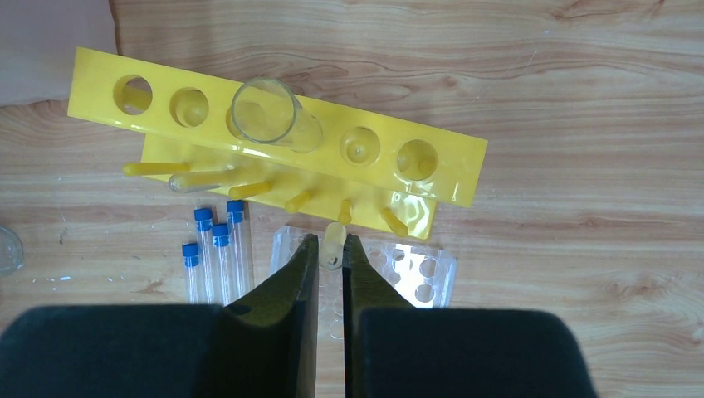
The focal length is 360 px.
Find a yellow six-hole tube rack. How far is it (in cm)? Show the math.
Position in the image: (389, 165)
Opposite edges: (69, 102), (473, 194)
Span in pixels = √((473 − 69)² + (194 − 102)²) = 414 px
Physical span ≈ 22.6 cm
Distance = focal length × physical span ÷ span in pixels = 360 × 22.6 ÷ 414 = 19.7 cm
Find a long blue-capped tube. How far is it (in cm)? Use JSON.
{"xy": [238, 223], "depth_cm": 28.5}
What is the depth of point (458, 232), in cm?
28.7
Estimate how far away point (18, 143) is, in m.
0.287
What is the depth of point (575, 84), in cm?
27.5
